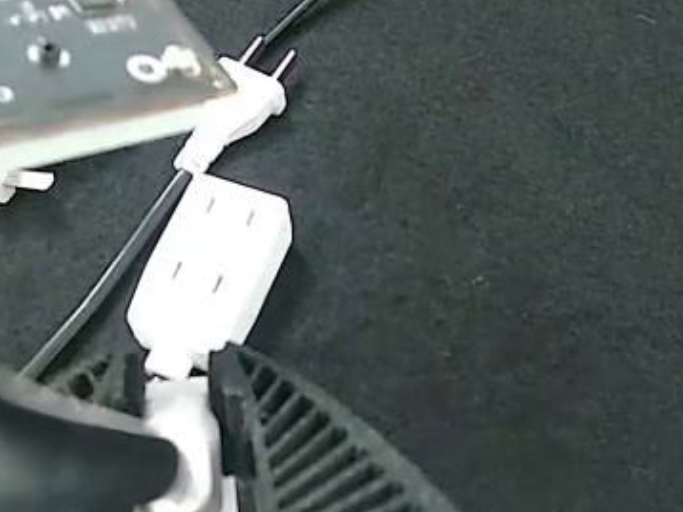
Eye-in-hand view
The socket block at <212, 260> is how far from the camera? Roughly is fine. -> about 9 inches
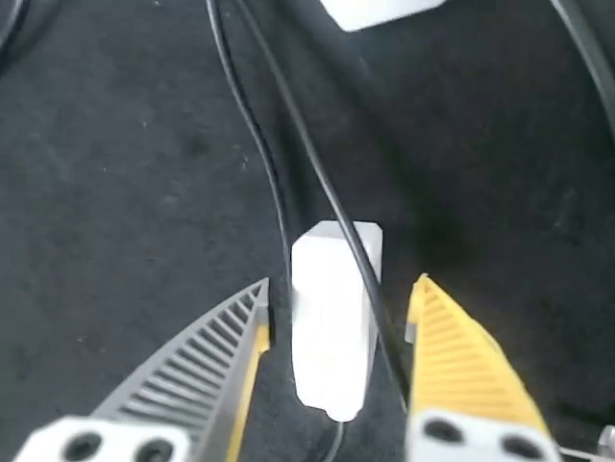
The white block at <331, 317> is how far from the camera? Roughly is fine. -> about 4 inches
